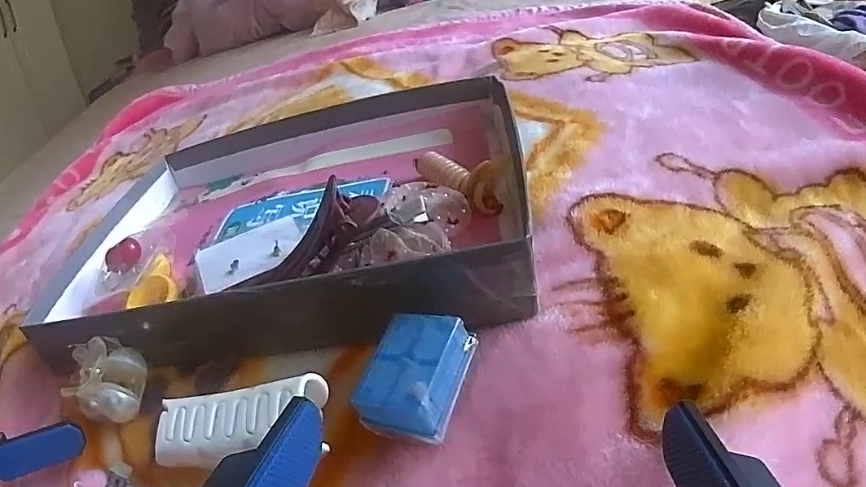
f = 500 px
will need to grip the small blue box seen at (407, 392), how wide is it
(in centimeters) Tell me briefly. The real-world width of the small blue box seen at (407, 392) is close to 3.4cm.
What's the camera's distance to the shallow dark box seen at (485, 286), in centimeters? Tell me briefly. The shallow dark box seen at (485, 286) has a depth from the camera of 19.4cm.
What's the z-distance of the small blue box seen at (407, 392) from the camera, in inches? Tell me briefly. The small blue box seen at (407, 392) appears at a camera distance of 6.4in.
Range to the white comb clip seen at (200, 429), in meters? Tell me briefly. The white comb clip seen at (200, 429) sits 0.156m from the camera.
